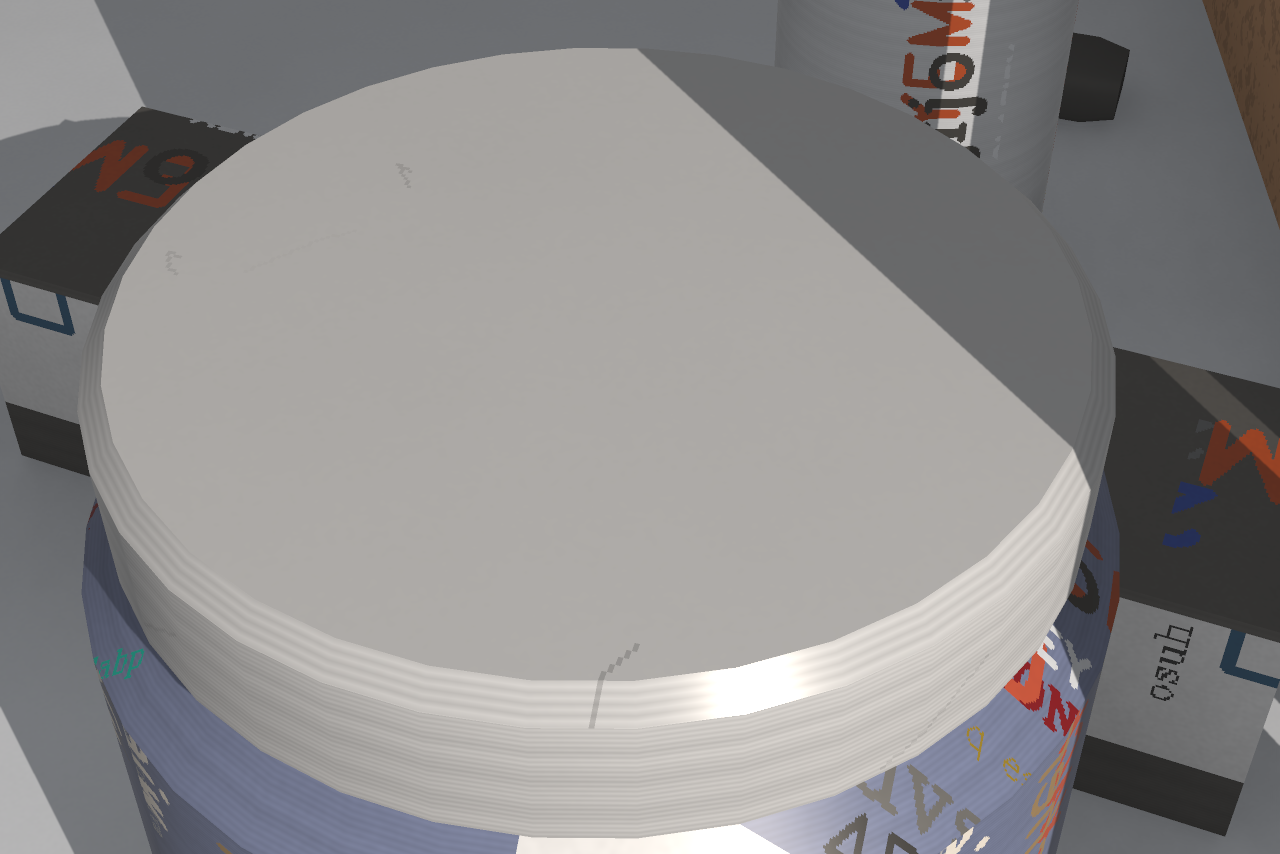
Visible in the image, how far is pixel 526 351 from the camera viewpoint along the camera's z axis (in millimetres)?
134

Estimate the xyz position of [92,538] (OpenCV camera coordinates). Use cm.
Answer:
(-4.3, 0.9, 14.8)

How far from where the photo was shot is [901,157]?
0.152m

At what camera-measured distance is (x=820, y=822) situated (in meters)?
0.124

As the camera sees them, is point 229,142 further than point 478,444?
Yes

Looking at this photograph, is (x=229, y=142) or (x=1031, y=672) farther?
(x=229, y=142)

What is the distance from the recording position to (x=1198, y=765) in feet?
0.755

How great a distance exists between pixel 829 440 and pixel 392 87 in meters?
0.055

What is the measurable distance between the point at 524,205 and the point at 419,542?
0.121 ft

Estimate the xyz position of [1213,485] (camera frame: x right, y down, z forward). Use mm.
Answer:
(70, 7, 230)

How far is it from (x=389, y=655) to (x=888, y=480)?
0.035 meters

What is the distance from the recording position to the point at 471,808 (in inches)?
4.66

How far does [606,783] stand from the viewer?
0.379ft

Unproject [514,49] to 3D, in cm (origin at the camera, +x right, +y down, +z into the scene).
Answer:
(-2.5, -7.5, 37.6)

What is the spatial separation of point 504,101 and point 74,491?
0.493 feet

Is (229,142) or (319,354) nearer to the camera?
(319,354)

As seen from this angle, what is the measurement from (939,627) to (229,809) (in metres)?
0.050

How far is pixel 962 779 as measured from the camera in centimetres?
12.8

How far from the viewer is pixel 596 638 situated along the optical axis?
114 mm

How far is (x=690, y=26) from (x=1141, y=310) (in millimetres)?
117

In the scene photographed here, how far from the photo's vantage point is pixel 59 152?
0.350 meters
